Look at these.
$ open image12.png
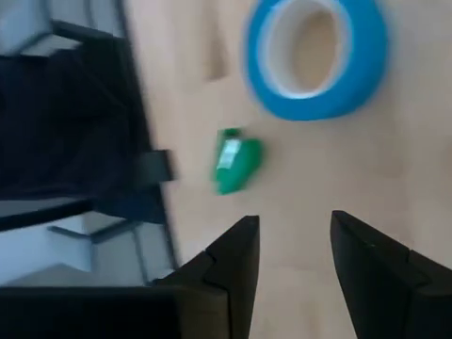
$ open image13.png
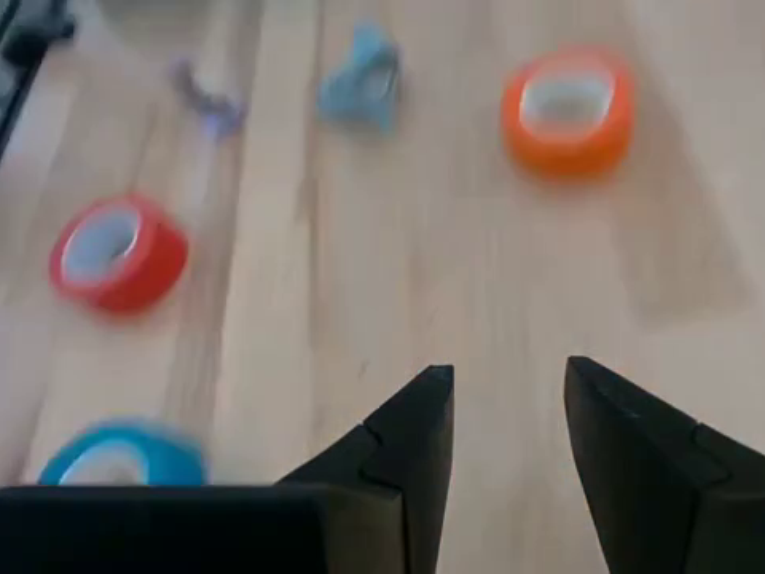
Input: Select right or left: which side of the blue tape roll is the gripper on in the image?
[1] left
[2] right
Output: [2] right
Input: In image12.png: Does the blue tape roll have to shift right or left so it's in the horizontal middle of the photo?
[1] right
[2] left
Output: [2] left
